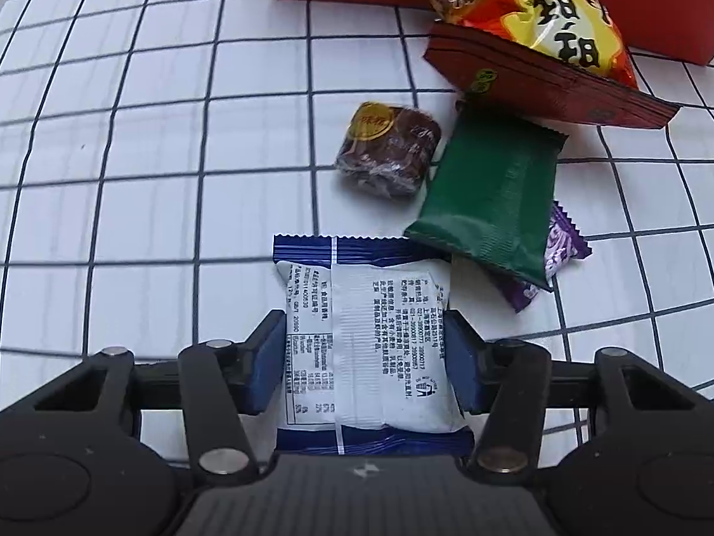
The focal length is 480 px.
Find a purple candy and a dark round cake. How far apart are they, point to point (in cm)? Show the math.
Purple candy: pixel (557, 251), depth ≈ 17.7 cm
Dark round cake: pixel (388, 150), depth ≈ 17.4 cm
Difference across the image ≈ 7.8 cm
Depth difference = 17.7 - 17.4 = 0.3 cm
Straight-line distance = √(difference across the image² + depth difference²) = √(7.8² + 0.3²) = 7.8 cm
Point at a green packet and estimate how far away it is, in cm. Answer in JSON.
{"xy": [489, 190], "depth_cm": 17.0}
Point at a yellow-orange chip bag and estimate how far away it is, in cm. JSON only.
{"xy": [534, 19], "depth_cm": 16.7}
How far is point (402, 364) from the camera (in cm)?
14.2
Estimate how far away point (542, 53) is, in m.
0.159
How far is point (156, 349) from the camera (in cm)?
16.2
